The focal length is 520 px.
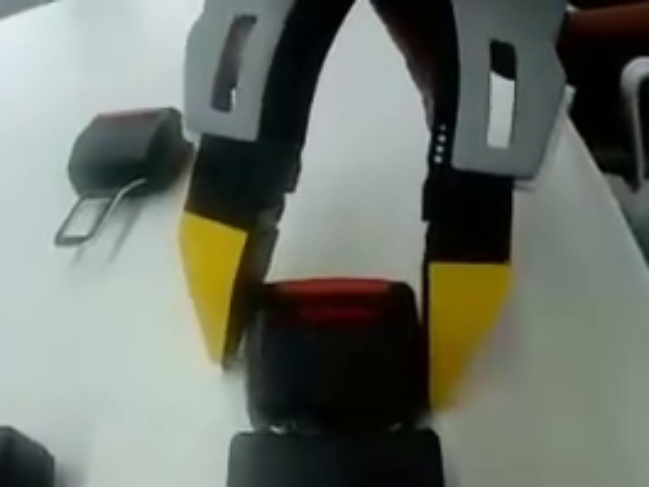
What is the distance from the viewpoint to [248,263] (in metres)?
0.151

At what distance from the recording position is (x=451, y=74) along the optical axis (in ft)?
0.415

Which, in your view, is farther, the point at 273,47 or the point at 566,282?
the point at 566,282

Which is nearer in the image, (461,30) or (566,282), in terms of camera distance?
(461,30)

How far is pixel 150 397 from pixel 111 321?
0.039 m

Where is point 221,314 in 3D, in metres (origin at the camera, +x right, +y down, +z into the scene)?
(-0.031, 0.021, 0.153)

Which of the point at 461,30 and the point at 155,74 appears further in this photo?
the point at 155,74

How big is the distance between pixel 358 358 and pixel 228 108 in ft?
0.258

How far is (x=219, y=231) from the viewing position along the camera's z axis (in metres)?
0.147

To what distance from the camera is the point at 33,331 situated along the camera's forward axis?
0.179 meters

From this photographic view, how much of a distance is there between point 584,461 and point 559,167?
0.507 ft

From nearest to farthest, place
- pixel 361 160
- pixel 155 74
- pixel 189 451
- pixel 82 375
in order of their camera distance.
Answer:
pixel 189 451
pixel 82 375
pixel 361 160
pixel 155 74

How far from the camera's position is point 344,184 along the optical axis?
0.753 feet

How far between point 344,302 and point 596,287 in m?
0.110

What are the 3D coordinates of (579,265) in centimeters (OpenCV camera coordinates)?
(10.3, 0.5, 19.5)

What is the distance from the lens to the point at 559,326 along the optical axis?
0.567 ft

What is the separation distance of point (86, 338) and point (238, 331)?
0.205 feet

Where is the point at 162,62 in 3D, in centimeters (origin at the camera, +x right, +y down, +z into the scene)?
(-11.2, -13.4, 34.3)

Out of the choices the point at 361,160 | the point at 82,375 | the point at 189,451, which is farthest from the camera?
the point at 361,160

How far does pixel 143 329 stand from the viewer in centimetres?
17.7

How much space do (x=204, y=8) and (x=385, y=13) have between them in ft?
0.183

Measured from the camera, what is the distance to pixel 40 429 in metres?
0.149

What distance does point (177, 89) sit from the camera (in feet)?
1.012
